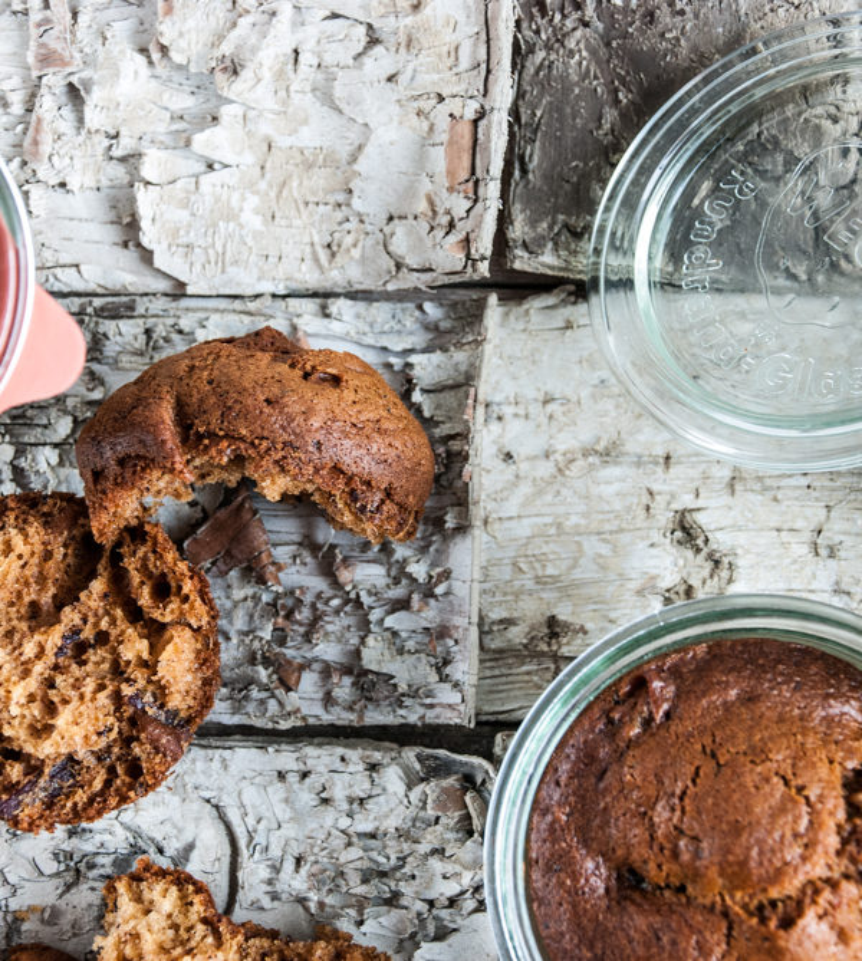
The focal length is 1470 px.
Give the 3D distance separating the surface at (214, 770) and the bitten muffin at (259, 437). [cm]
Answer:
around 9.6 cm
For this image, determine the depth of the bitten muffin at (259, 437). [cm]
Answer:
around 32.6 cm
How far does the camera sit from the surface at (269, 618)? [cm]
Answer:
around 37.0 cm
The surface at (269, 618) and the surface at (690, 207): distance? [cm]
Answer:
around 14.7 cm
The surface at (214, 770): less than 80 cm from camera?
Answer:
yes
